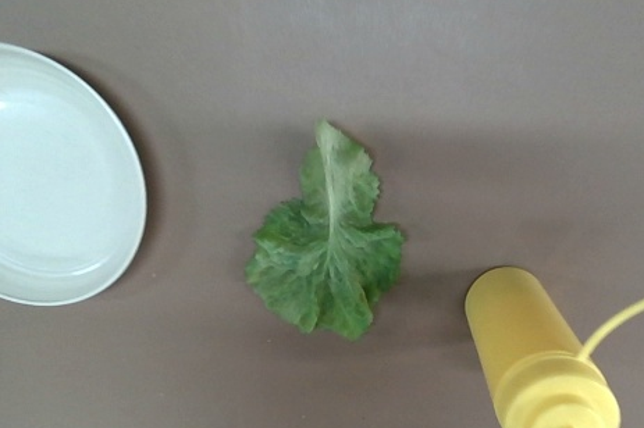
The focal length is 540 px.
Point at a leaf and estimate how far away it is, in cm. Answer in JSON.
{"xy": [323, 263], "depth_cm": 42.2}
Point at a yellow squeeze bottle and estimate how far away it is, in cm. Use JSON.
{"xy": [555, 405], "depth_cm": 27.8}
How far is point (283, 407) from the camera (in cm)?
49.1
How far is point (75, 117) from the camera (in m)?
0.401
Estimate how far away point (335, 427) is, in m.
0.496
